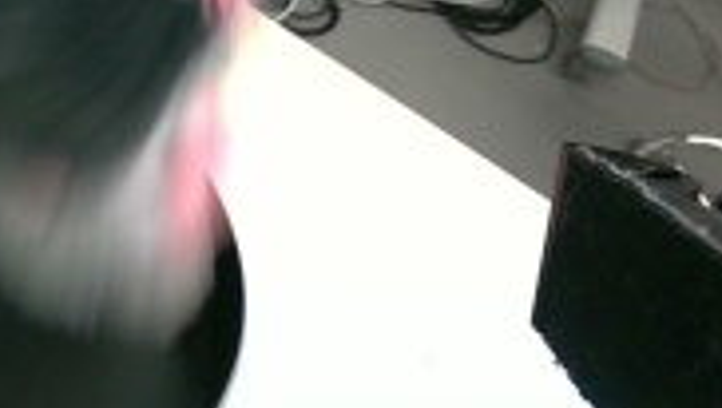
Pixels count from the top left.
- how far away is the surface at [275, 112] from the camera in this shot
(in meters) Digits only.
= 0.29
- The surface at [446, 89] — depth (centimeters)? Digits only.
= 132
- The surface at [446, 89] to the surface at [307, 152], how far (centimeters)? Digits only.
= 106
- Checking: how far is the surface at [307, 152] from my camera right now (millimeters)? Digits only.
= 281
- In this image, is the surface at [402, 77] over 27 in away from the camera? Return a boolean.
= true
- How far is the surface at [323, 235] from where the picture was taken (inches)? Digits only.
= 10
